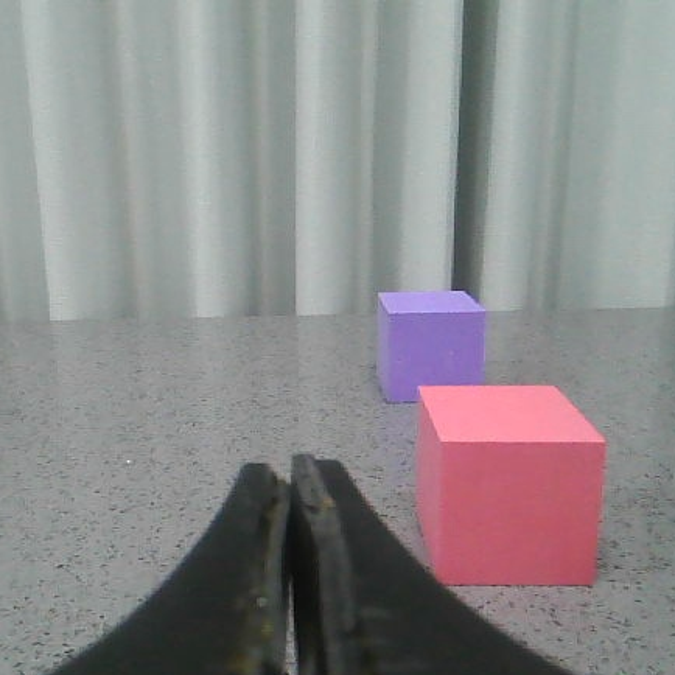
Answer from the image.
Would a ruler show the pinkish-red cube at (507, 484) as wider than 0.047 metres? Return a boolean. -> true
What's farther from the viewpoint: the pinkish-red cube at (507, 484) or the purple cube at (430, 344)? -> the purple cube
